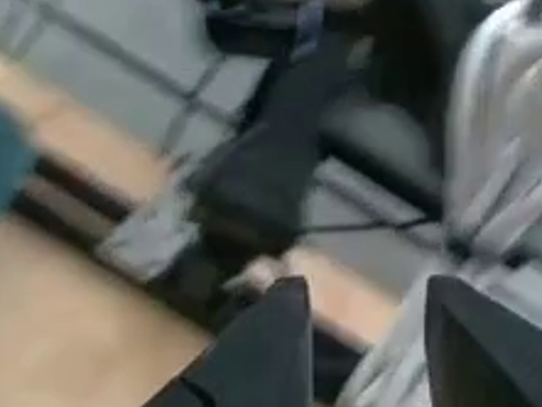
Question: What's farther from the viewpoint: point (55, 123) or point (89, 74)?
Answer: Point (89, 74).

Question: I'm trying to tell which is farther from the camera, point (410, 50) or point (229, 371).
Answer: Point (410, 50).

Question: Using depth, how far is point (77, 8) from point (410, 50)?
Answer: Roughly 268.1 cm.

Question: does the camera sit more than 200 cm from point (268, 224)
(yes/no)
Answer: No.

Question: quick check: point (74, 398) or point (77, 8) closer to cam?
Answer: Point (74, 398).

